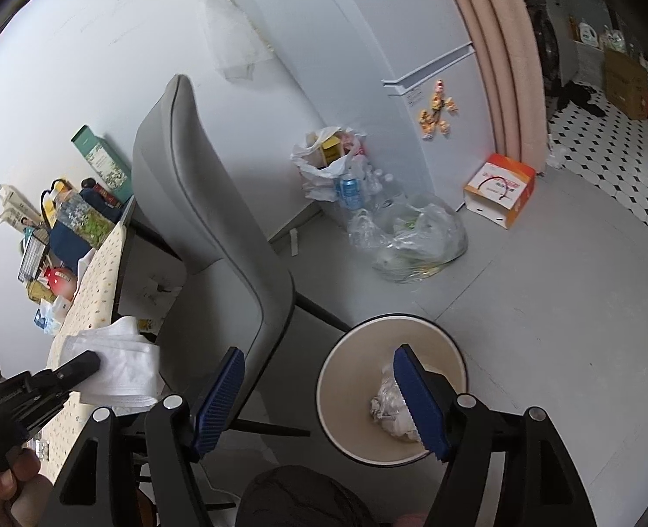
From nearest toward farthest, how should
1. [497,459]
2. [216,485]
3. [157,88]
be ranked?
[497,459] < [157,88] < [216,485]

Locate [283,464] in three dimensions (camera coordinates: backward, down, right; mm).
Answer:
(-714, 678, -135)

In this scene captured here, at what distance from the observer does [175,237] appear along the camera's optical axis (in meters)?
0.688

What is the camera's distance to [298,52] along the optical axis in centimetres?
67.7

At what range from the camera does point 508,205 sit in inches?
28.80

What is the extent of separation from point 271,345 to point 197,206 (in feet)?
1.032

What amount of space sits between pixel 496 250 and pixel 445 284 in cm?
23.1

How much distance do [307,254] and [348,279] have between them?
10.56 inches

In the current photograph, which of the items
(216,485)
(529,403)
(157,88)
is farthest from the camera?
(216,485)

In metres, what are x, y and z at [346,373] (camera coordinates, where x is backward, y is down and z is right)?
(-0.457, 0.199, 0.042)

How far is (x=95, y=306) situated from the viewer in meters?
0.299

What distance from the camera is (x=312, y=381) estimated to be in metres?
0.856

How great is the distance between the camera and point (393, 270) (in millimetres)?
857

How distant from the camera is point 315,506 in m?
0.236

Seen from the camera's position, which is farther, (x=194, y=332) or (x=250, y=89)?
(x=250, y=89)

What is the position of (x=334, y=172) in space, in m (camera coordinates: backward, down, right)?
(-0.834, -0.297, 0.035)

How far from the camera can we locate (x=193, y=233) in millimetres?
674

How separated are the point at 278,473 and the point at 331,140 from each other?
1.019 meters

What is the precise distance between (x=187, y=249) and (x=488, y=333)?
92.4 cm

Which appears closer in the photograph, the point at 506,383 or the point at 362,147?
the point at 506,383

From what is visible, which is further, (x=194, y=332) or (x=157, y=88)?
(x=157, y=88)

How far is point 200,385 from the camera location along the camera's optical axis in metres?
0.082

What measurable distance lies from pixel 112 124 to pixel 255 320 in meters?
0.906
